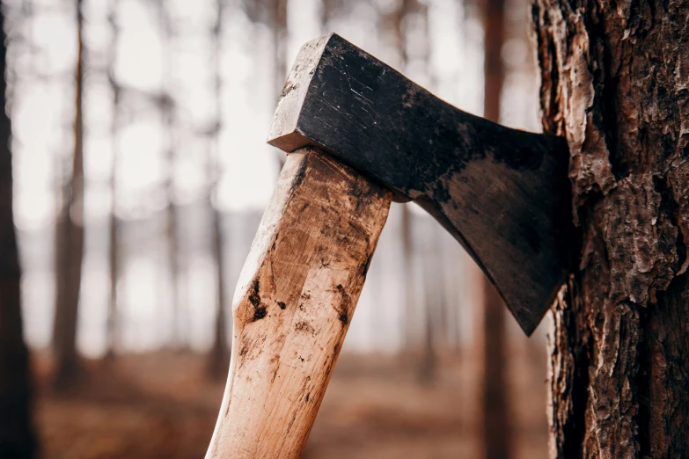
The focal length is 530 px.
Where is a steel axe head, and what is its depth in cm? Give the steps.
Location: (440, 165)
Opposite edges: (295, 62), (572, 260)
Apparent size = √((572 - 295)² + (260 - 62)²) = 340 px
Real size ≈ 16.0 cm
Depth = focal length × real size / apparent size = 530 × 16.0 / 340 = 24.9 cm
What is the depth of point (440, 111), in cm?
24.9
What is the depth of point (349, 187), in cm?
23.4
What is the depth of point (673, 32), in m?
0.227
